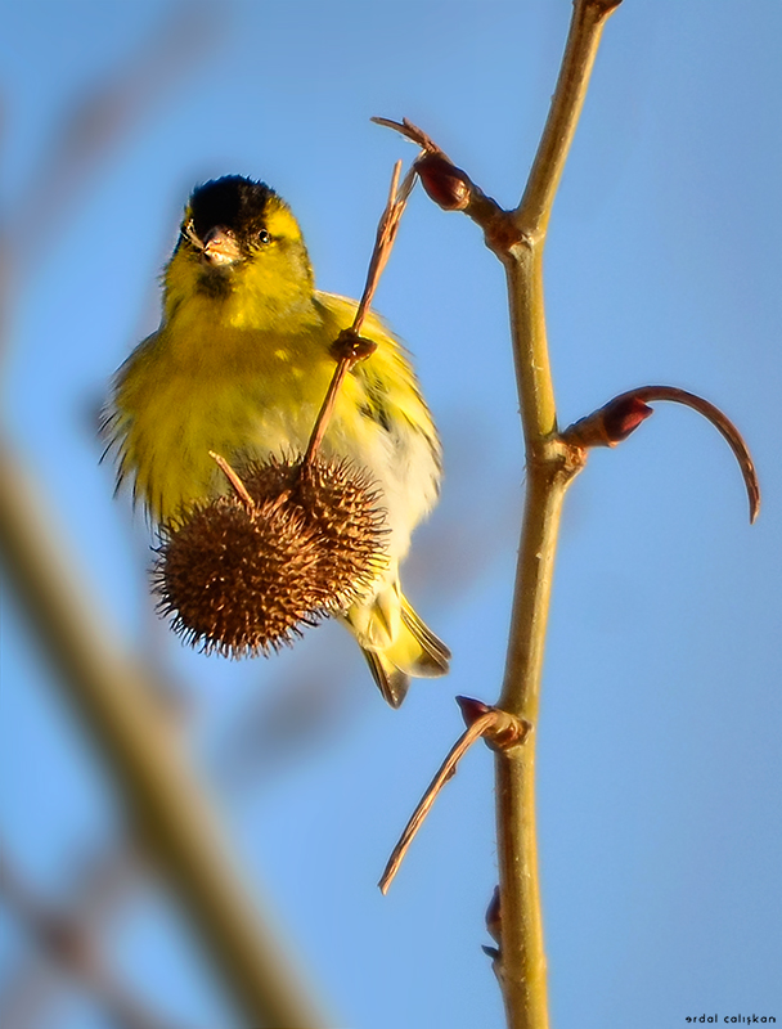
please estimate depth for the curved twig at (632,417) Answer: 13.5 inches
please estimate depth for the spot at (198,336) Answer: 20.4 inches
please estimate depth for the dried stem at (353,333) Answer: 14.7 inches
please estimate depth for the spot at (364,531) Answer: 15.9 inches
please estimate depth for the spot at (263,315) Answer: 20.5 inches
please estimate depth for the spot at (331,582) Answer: 15.7 inches
